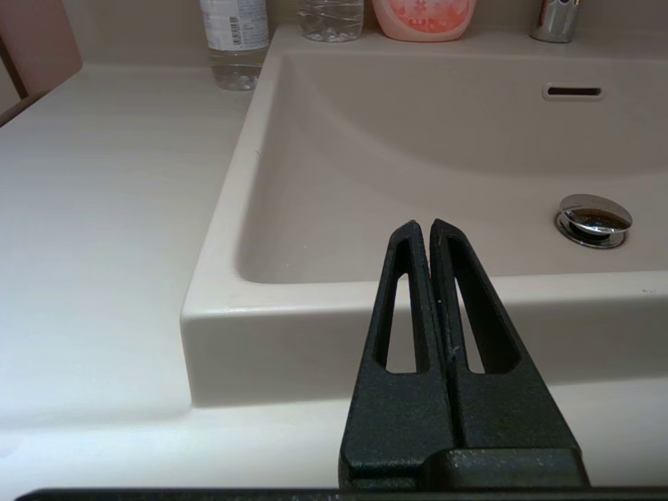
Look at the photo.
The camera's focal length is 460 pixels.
If a flashlight at the chrome faucet were aimed straight at the pink soap pump bottle located at column 414, row 19, which way across the photo would its beam point, right or left?

left

Loading items starting from the right side of the image, is the chrome faucet loaded after or before the pink soap pump bottle located at column 414, row 19?

before

Which half of a non-mirrored copy of this photo contains the chrome drain plug, left or right?

right

